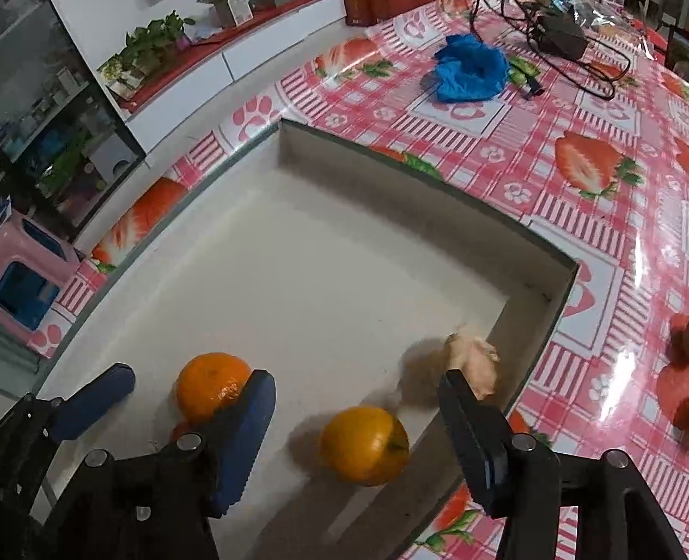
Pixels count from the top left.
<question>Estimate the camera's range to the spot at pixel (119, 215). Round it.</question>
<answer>About 111 centimeters</answer>
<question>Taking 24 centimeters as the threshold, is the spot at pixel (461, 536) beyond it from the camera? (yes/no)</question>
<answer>No</answer>
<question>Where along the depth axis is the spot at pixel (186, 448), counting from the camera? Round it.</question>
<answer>About 7 centimeters</answer>
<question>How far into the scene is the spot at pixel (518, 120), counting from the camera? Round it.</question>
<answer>About 23 centimeters</answer>
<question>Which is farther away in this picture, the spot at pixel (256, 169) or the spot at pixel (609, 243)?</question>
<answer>The spot at pixel (256, 169)</answer>
